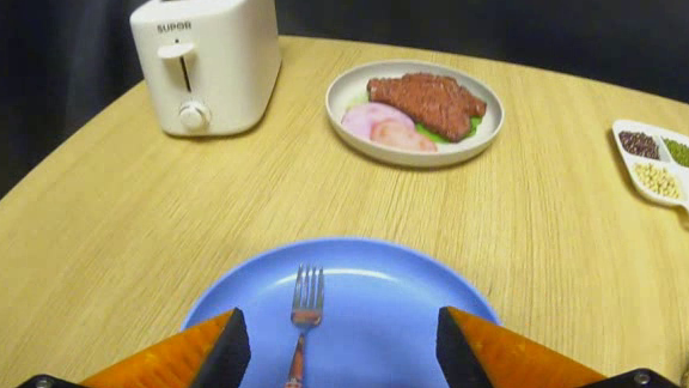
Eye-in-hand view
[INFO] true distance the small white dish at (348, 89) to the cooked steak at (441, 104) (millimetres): 123
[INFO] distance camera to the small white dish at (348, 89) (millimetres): 485
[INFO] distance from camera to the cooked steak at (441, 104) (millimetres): 428
